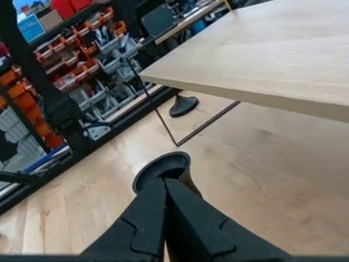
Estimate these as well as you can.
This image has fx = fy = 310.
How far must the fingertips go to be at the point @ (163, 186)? 0.4in.
